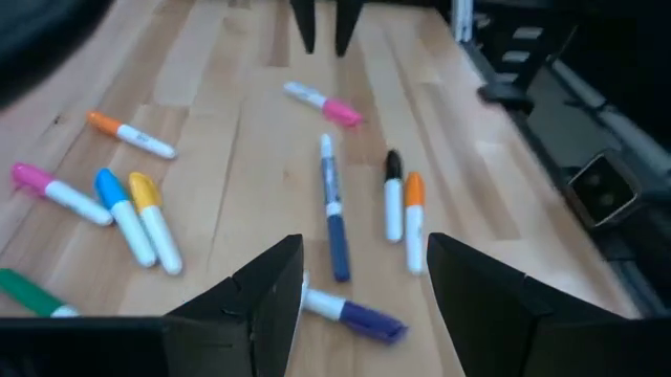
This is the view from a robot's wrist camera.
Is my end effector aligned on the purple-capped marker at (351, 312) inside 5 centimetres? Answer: No
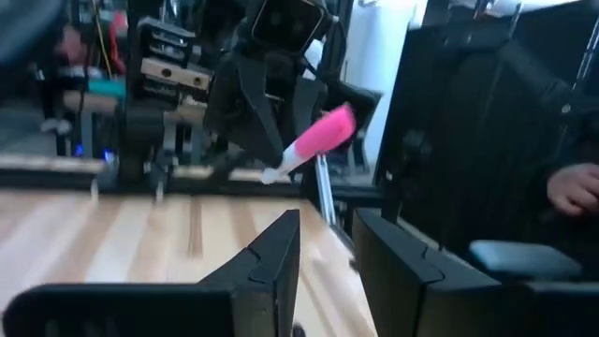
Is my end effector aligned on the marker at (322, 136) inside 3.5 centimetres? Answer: Yes
